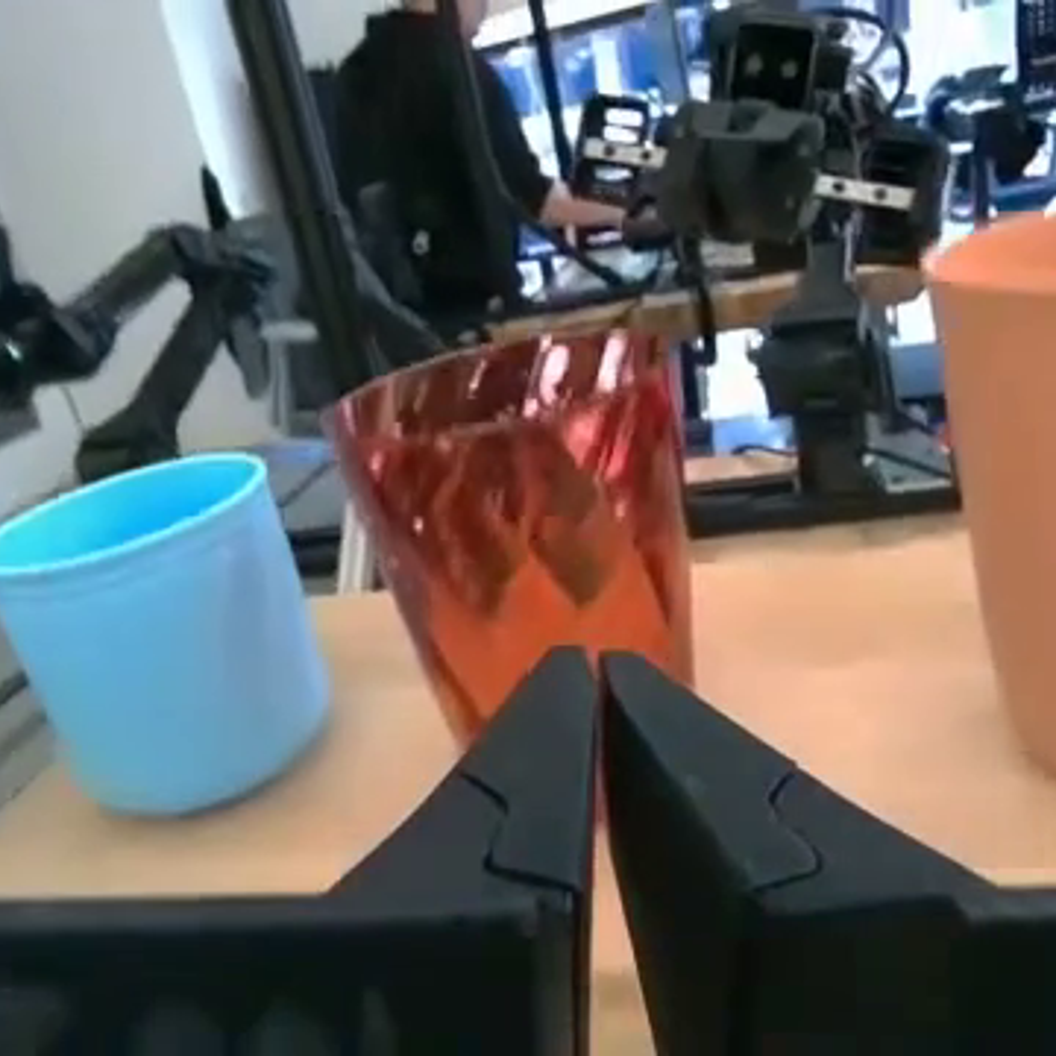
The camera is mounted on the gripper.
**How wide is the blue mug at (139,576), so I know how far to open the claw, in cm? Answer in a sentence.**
It's about 7.9 centimetres across.

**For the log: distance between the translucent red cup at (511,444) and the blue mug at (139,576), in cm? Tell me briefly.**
Around 11.3 centimetres.

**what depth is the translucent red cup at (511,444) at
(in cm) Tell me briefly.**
Approximately 20.6 centimetres.

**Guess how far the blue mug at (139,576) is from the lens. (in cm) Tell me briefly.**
Maybe 25.0 centimetres.

